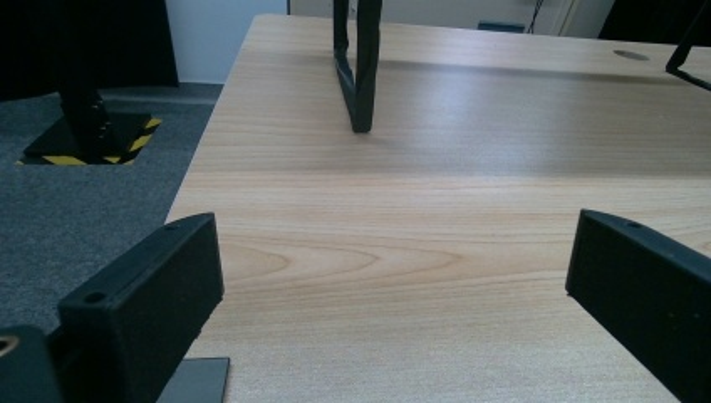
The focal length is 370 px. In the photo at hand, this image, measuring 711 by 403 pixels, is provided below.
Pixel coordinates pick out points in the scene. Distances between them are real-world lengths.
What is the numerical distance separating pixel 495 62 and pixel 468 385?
38.8 centimetres

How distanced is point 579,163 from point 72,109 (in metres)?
1.431

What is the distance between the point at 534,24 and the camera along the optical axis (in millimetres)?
1580

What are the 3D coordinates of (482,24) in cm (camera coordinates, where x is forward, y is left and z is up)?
(155.4, -54.2, 76.1)

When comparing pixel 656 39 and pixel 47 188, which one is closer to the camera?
pixel 47 188

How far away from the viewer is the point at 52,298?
77.8 cm

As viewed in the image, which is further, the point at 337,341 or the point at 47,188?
the point at 47,188

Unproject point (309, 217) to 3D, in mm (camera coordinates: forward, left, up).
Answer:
(171, 22, -7)

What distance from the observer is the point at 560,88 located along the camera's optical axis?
36.3 cm

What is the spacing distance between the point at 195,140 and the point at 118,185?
1.071 ft

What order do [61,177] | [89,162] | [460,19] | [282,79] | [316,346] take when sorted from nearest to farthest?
[316,346] → [282,79] → [61,177] → [89,162] → [460,19]

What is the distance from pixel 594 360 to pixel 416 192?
0.345 feet

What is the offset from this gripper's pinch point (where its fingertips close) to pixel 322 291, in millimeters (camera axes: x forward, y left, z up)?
(25, 22, -27)

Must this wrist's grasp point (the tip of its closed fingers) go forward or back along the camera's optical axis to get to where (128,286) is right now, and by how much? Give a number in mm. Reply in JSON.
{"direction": "back", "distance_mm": 51}

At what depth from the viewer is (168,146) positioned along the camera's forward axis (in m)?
1.281

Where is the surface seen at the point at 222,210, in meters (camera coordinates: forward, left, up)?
(0.169, 0.062, -0.004)

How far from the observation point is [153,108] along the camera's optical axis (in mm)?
1493

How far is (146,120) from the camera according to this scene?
4.581ft

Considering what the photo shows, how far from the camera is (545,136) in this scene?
0.882 feet

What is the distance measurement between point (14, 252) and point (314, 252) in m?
1.068

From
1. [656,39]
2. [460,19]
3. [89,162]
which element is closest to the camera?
[89,162]

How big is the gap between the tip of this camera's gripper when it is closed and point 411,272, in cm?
4.5

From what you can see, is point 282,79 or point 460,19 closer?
point 282,79

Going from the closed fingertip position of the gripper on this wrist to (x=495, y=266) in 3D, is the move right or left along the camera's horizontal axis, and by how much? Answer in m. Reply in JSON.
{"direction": "right", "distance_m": 0.051}

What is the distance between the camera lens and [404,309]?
136mm

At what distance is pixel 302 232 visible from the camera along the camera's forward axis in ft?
0.535

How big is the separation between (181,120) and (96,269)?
0.773 meters
